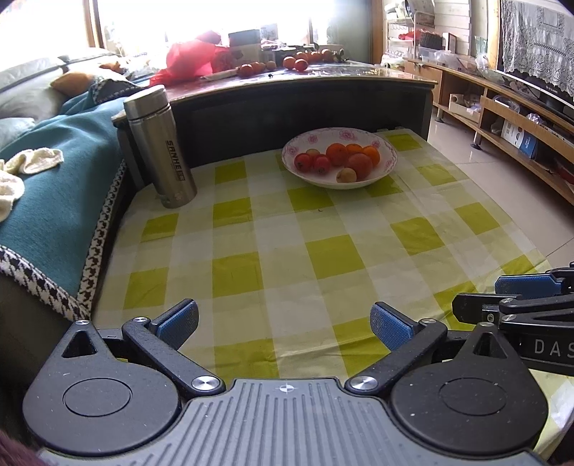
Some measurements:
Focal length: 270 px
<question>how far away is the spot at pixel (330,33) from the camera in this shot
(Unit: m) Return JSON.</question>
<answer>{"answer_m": 2.145}</answer>
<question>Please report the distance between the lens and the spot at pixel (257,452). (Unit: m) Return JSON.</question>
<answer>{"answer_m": 0.039}</answer>
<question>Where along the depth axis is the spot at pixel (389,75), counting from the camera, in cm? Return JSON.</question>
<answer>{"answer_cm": 43.3}</answer>
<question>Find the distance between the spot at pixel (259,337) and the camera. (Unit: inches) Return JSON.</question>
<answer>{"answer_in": 9.2}</answer>
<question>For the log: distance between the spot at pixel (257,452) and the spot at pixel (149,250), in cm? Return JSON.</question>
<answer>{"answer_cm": 34.0}</answer>
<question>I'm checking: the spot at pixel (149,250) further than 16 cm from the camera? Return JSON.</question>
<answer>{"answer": true}</answer>
